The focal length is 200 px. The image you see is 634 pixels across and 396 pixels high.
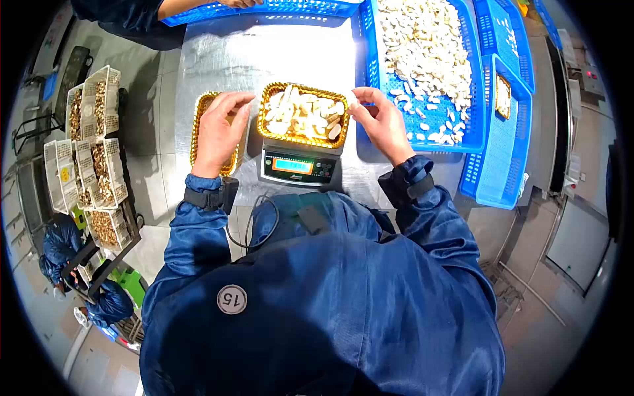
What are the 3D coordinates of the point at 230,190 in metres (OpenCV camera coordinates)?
(-0.147, -0.001, 0.350)

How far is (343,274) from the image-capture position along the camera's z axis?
16.8 centimetres

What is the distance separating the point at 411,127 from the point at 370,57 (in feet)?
0.791

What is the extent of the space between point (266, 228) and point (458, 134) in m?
0.685

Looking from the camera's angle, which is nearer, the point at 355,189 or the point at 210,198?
the point at 210,198

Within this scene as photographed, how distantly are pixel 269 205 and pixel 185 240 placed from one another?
8.99 inches

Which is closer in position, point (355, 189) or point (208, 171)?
point (208, 171)

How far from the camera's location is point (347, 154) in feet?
1.846

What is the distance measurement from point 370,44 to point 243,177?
527mm

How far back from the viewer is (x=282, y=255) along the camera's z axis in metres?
0.201

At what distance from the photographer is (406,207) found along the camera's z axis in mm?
327

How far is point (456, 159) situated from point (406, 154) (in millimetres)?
481

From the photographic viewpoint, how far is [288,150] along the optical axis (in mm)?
461

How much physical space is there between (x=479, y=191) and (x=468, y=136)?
7.79 inches

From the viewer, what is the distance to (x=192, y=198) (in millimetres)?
291

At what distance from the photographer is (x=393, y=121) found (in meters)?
0.298

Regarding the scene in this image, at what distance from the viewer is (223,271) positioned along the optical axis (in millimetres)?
183

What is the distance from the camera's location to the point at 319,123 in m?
0.425

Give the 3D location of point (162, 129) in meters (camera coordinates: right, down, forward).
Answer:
(-1.059, -0.438, 1.109)

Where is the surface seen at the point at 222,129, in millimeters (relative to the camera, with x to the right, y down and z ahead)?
(-136, -95, 280)
